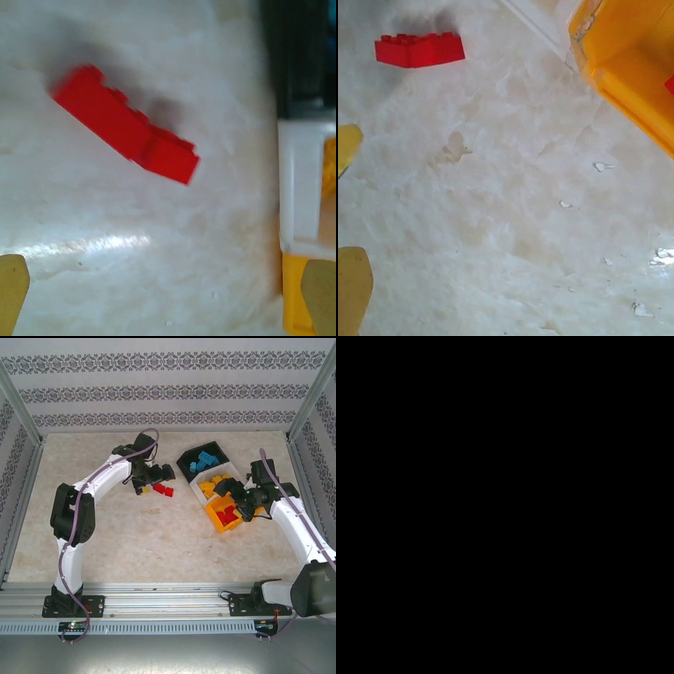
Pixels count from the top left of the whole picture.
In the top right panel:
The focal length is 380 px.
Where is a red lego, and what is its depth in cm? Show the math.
Position in the image: (419, 49)
Opposite edges: (419, 36), (420, 67)
Apparent size = √((420 − 419)² + (67 − 36)²) = 31 px
Actual size ≈ 2.6 cm
Depth = focal length × actual size / apparent size = 380 × 2.6 / 31 = 31.9 cm
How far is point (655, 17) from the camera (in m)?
0.209
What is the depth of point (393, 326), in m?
0.583
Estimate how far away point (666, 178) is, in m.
0.244
